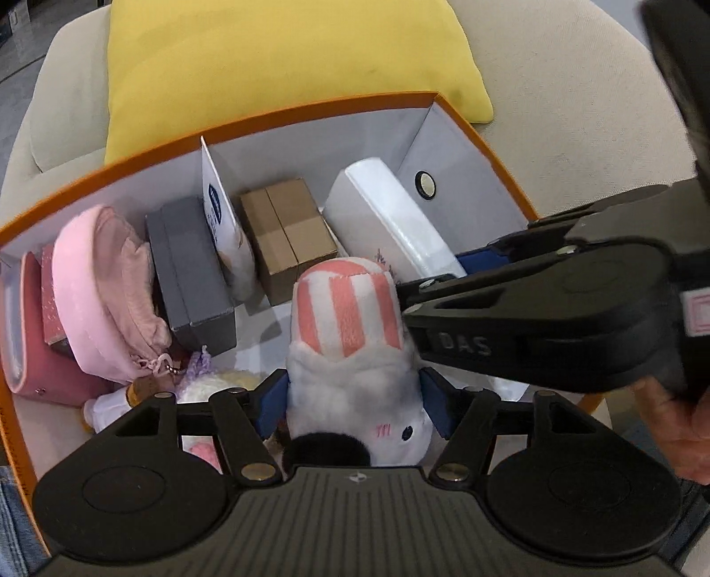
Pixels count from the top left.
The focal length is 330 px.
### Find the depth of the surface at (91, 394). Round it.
0.14 metres

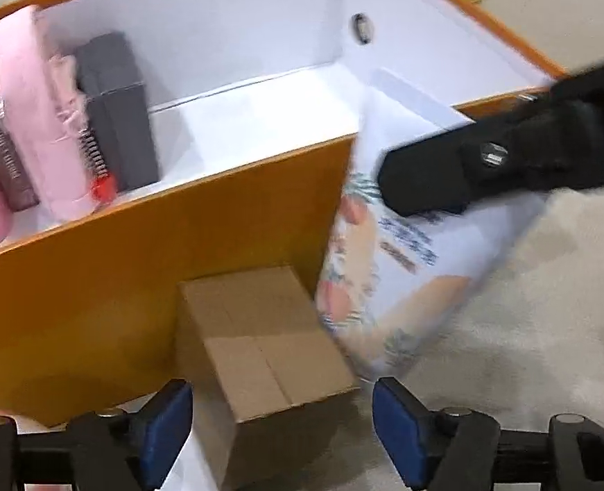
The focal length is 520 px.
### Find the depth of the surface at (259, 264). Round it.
0.19 metres

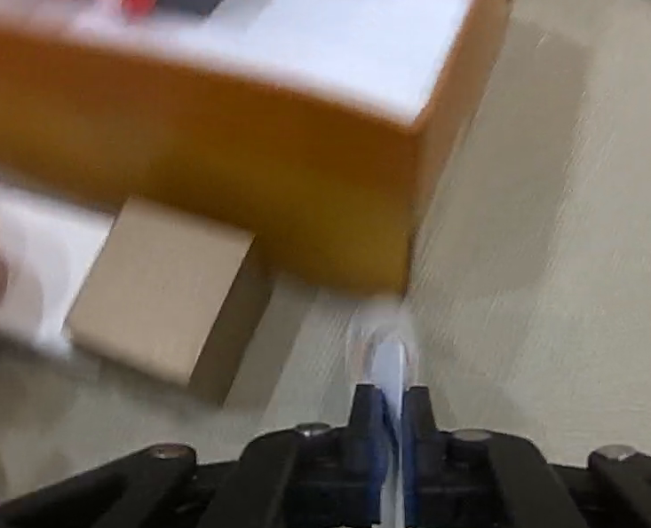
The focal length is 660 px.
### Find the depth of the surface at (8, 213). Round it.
0.28 metres

